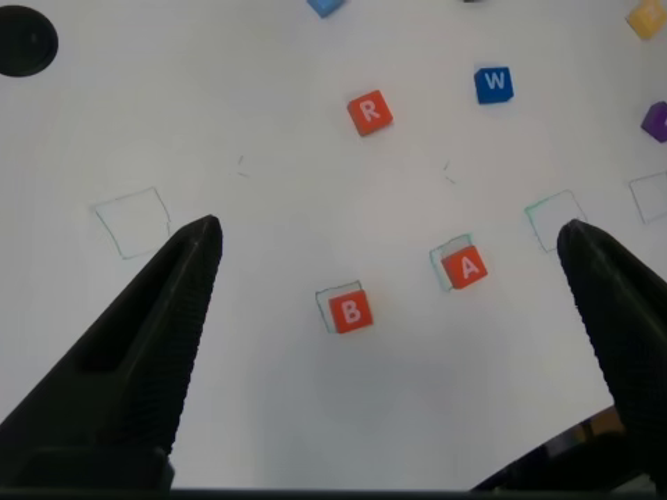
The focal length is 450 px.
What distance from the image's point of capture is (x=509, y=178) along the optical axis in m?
0.423

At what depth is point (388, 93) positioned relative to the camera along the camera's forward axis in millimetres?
410

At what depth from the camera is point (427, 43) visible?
42.1 centimetres

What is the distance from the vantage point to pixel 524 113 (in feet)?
1.416

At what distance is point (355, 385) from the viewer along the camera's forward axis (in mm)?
380

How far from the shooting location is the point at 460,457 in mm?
388

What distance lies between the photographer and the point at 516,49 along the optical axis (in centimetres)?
43.6

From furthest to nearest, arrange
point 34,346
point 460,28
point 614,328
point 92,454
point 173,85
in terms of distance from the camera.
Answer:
point 460,28, point 173,85, point 34,346, point 614,328, point 92,454

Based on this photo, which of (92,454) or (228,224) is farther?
(228,224)

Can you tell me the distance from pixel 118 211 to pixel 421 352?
278 millimetres

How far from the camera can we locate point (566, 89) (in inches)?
17.41

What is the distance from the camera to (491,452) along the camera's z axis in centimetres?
39.3

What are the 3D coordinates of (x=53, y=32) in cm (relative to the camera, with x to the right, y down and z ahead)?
(-22.5, -17.5, 36.6)

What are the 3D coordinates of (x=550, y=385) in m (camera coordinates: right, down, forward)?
(0.203, 0.126, 0.409)

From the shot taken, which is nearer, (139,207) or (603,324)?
(603,324)

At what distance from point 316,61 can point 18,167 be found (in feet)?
0.837

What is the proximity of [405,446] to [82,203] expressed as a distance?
33.1 centimetres

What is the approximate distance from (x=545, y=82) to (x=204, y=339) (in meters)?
0.403

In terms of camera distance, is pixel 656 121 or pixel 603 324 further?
pixel 656 121

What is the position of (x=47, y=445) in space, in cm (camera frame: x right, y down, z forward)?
(-4.2, 2.8, 6.7)

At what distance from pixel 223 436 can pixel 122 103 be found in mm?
281

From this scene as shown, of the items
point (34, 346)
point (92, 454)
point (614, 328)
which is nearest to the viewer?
point (92, 454)

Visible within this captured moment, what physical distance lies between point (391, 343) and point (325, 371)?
0.061 m
